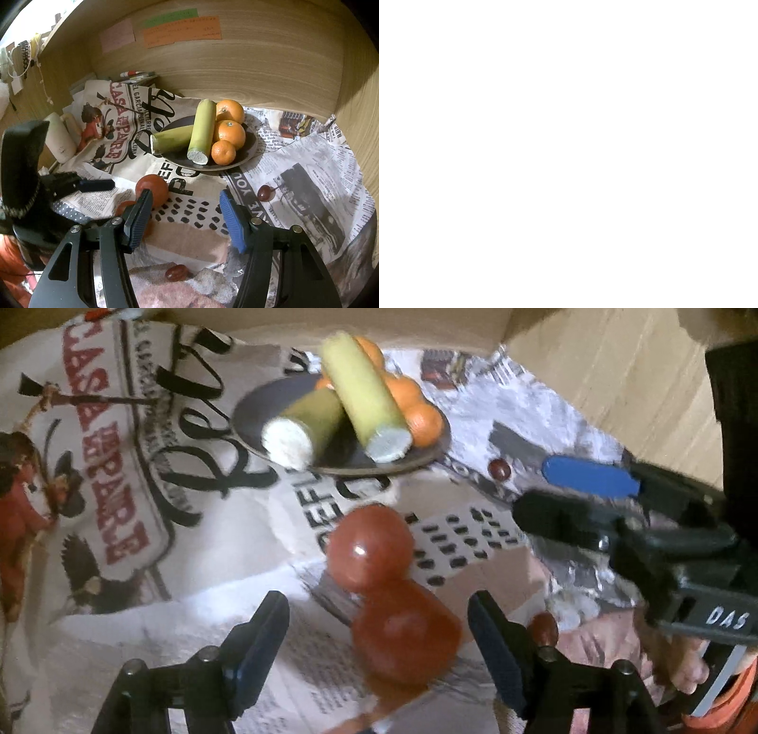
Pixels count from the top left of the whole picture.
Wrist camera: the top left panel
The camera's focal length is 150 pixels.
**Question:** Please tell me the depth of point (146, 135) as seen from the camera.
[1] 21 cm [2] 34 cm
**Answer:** 2

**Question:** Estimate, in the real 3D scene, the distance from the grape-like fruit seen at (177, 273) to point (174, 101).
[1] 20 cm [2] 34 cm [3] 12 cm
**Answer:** 2

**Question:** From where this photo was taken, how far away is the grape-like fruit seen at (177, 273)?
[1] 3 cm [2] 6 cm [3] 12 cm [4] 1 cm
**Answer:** 3

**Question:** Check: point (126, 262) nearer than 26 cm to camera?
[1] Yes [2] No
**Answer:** 1

